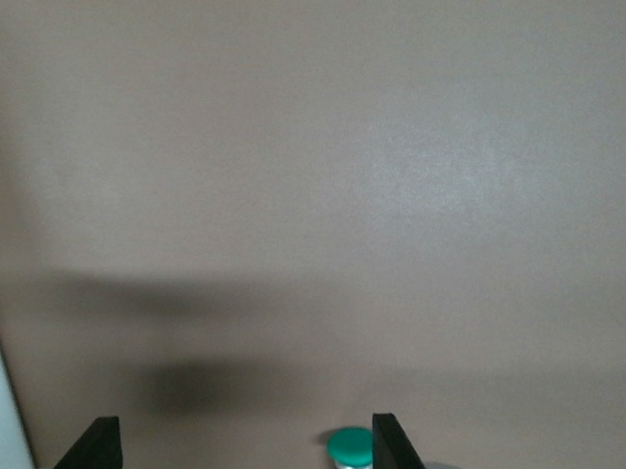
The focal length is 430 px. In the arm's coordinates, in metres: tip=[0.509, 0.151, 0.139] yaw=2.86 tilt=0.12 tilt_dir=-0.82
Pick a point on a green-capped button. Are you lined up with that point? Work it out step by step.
Green-capped button: pixel (350, 447)
Where the gripper would land: (278, 340)
Error right in the image ≈ 0.049 m
Error up in the image ≈ -0.070 m
Image right, in the arm's axes = (cos(yaw), sin(yaw)) = (cos(2.86), sin(2.86)) = (-0.961, 0.278)
Image up, in the arm's axes = (-sin(yaw), cos(yaw)) = (-0.278, -0.961)
Move = error right × image right + error up × image up = 0.049 × (-0.961, 0.278) + (-0.070) × (-0.278, -0.961) = (-0.028, 0.081) m
Target = tip + move = (0.509, 0.151) + (-0.028, 0.081) = (0.481, 0.232) m
Length of the move = √((-0.028)² + 0.081²) = 0.086 m
Lined up (within 0.02 m)? 0.086 ≥ 0.02, so no
